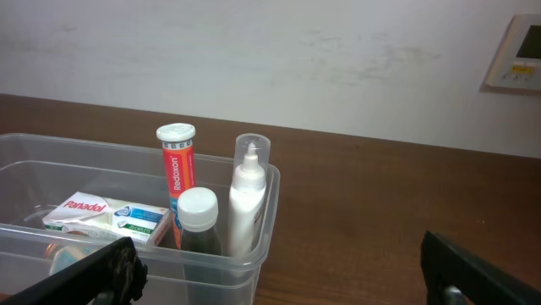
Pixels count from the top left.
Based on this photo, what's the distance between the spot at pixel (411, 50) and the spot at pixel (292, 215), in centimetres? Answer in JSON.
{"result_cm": 39.6}

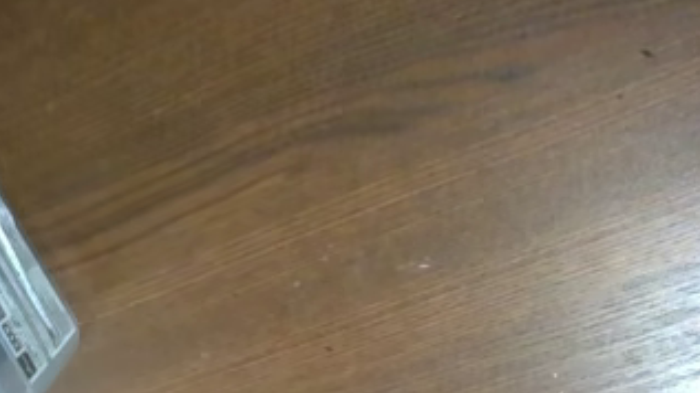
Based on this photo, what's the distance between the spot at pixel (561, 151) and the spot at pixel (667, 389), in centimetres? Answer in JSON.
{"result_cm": 12.1}

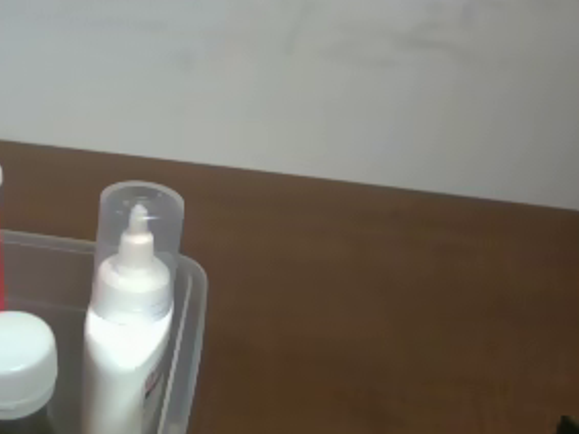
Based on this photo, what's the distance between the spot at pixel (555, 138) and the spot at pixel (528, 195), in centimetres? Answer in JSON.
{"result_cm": 5.7}

